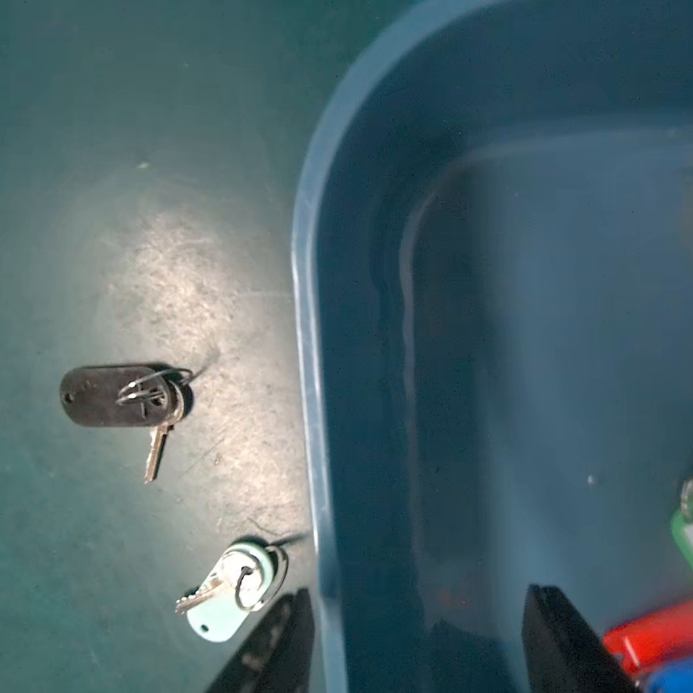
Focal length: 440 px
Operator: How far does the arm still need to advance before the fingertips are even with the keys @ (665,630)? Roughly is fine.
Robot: Around 5 centimetres forward.
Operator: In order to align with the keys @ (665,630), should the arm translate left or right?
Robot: Right for the keys @ (665,630).
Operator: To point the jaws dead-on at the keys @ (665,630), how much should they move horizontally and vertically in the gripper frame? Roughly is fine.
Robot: Move the gripper 9 centimetres right and 6 centimetres down.
